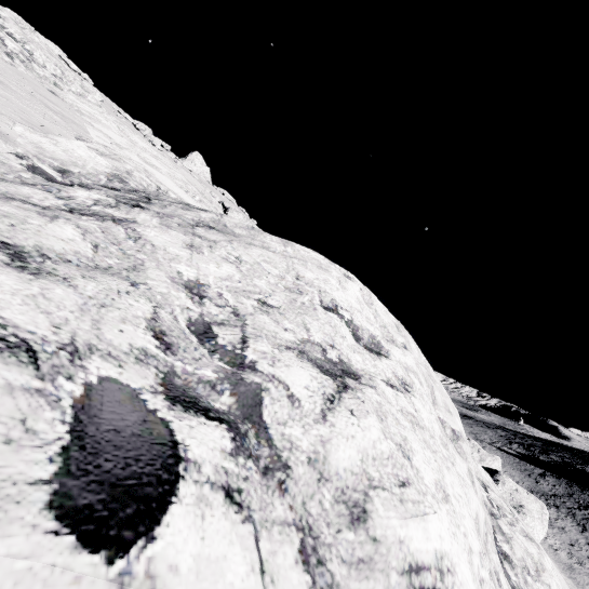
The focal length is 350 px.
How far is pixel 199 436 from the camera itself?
234 centimetres

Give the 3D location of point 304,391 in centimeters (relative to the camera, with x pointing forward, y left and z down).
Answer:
(333, -11, 92)

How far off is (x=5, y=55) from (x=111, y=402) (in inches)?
533

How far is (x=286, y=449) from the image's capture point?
9.21ft

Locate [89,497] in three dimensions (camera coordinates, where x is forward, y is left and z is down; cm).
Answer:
(159, 88, 87)

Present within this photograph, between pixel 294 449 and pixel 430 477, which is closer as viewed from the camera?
pixel 294 449

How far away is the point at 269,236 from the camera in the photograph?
5838 millimetres

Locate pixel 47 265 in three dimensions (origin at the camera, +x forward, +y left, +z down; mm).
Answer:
(2749, 1873, -228)

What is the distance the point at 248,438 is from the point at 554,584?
8.50m

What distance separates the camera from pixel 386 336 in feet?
18.6

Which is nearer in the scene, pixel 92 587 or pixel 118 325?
pixel 92 587

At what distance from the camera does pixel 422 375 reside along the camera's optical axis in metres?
5.68

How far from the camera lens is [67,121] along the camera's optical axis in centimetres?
906

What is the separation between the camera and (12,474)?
1.51 m

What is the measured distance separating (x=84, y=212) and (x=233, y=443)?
9.77 feet

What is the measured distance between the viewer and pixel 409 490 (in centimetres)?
310

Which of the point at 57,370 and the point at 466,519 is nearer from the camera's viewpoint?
the point at 57,370

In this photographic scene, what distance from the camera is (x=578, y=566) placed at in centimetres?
2905

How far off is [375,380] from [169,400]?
104 inches

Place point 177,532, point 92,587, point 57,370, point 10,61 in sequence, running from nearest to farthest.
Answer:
point 92,587 < point 177,532 < point 57,370 < point 10,61

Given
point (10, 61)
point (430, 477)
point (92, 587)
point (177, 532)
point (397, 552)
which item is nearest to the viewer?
point (92, 587)

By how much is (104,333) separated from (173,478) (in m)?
1.15

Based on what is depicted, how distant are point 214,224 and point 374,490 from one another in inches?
164
